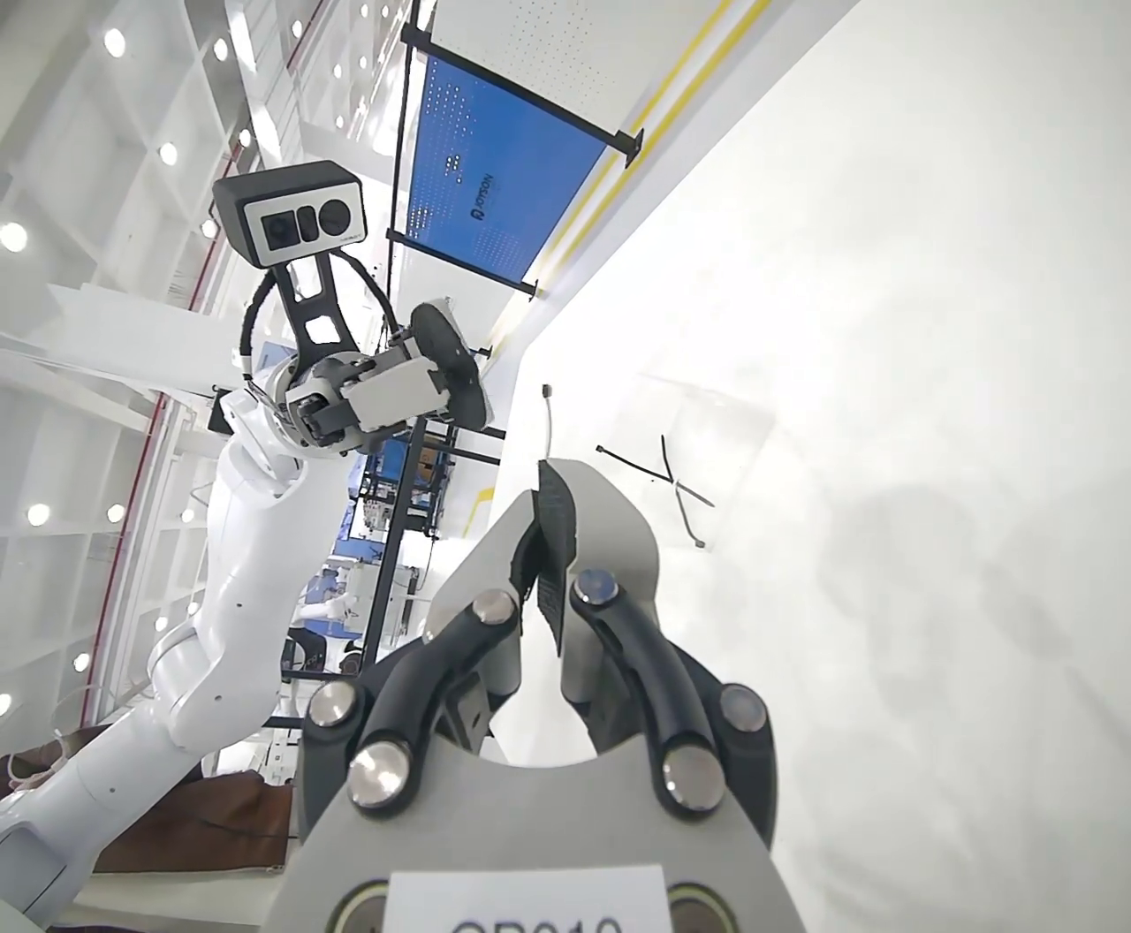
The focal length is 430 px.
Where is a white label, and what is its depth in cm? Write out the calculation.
Position in the image: (579, 898)
Edges: (388, 898), (666, 898)
Size in the image = 666 - 388 = 278 px
Physical size: about 3.3 cm
Depth = focal length * physical size / size in the image = 430 * 3.3 / 278 = 5.1 cm
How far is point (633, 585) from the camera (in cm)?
8.7
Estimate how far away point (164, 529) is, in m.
4.515
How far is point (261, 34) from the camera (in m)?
3.341
